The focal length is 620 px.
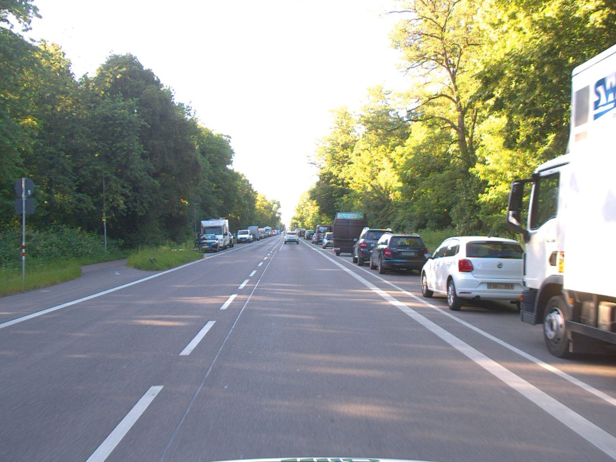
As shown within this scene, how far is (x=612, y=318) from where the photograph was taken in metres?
6.88

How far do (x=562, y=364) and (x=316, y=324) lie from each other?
13.2 feet

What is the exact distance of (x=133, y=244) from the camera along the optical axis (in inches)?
1958

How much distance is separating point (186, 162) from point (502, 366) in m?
44.9

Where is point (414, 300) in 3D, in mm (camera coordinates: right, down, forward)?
(2422, 1504, 14184)

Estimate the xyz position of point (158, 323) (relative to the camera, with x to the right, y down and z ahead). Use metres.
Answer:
(-2.54, 1.50, 10.47)

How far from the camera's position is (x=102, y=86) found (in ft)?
125

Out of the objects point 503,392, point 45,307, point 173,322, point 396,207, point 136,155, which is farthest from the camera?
point 396,207

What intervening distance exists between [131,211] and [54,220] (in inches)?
486

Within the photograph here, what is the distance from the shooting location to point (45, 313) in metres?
12.5

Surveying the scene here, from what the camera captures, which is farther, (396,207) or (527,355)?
(396,207)

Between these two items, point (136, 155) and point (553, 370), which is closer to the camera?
point (553, 370)

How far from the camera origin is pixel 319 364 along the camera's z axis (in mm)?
7249

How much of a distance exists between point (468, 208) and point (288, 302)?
2757 centimetres

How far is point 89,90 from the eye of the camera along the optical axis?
4178cm

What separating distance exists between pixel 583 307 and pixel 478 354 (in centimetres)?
137

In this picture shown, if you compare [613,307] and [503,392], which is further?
[613,307]

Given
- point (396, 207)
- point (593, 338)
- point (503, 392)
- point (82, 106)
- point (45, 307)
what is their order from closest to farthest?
point (503, 392) → point (593, 338) → point (45, 307) → point (82, 106) → point (396, 207)

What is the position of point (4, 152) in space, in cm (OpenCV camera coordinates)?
(-1310, -324, 2656)

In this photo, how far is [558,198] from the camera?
8291 mm

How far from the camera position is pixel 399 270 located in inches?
991

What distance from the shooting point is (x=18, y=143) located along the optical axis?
26.0 m

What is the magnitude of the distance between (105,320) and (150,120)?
124ft
